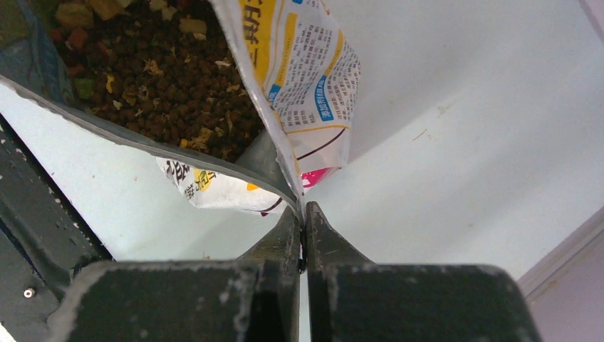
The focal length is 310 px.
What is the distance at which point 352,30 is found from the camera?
388 mm

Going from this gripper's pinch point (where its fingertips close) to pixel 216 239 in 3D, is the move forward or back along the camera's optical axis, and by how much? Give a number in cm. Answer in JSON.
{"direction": "forward", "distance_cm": 21.1}

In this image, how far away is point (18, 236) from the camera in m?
0.328

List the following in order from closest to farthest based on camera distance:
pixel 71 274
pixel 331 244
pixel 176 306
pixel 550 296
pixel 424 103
1. pixel 176 306
2. pixel 331 244
3. pixel 71 274
4. pixel 424 103
5. pixel 550 296

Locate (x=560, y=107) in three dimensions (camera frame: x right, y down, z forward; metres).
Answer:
(0.367, -0.092, 0.435)

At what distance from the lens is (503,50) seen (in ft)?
1.384

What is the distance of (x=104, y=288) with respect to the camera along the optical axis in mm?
33

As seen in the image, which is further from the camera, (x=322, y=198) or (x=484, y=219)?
(x=484, y=219)

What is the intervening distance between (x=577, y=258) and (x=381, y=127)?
1.169 feet

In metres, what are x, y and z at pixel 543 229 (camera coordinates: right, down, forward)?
(0.336, 0.082, 0.427)

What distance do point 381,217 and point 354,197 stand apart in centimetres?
4.4

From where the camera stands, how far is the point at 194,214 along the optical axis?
35.7 cm

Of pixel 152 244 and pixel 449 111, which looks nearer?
pixel 152 244

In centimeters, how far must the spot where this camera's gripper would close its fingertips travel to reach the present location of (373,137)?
26.4

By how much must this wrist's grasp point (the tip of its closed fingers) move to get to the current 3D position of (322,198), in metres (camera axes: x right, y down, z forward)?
(0.022, 0.015, 0.231)

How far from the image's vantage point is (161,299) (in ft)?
0.105

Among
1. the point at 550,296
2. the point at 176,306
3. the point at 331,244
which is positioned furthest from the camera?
the point at 550,296

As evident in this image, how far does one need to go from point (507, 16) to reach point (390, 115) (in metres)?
0.228

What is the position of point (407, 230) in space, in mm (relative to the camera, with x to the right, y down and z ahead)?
(132, 76, 396)

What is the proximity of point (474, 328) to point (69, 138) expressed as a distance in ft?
1.376

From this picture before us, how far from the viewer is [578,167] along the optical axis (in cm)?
43.7

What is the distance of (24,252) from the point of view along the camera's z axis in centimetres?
32.8

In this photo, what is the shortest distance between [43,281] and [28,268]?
21 millimetres

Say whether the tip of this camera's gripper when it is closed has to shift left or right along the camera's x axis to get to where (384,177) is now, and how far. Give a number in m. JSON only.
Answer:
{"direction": "right", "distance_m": 0.102}

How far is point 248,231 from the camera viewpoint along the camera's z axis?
0.366 metres

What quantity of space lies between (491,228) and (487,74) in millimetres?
211
